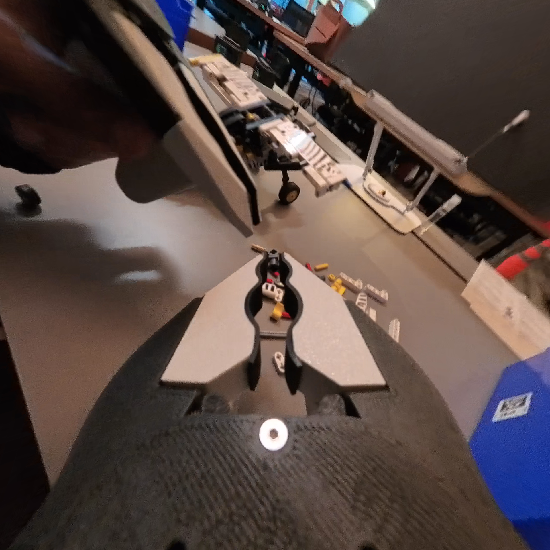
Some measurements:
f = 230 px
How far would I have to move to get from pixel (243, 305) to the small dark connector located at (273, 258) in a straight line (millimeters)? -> 58
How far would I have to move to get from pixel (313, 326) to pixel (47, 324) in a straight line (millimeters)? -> 155
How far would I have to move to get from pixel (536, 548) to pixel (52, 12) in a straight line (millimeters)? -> 320
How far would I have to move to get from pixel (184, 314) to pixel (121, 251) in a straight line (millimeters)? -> 132
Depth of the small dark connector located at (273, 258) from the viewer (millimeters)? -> 143
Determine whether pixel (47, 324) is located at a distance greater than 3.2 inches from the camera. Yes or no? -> yes
